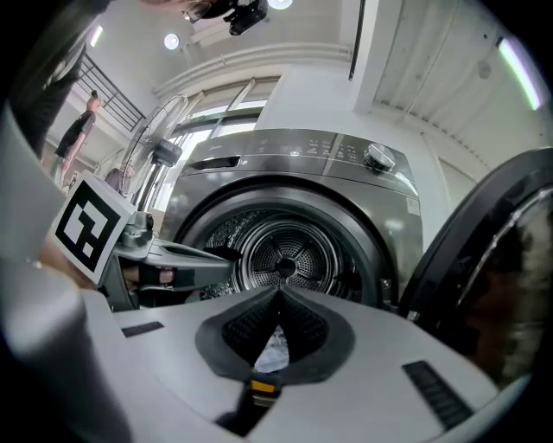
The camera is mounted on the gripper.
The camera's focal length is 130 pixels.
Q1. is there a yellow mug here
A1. no

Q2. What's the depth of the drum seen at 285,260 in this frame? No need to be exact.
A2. about 0.66 m

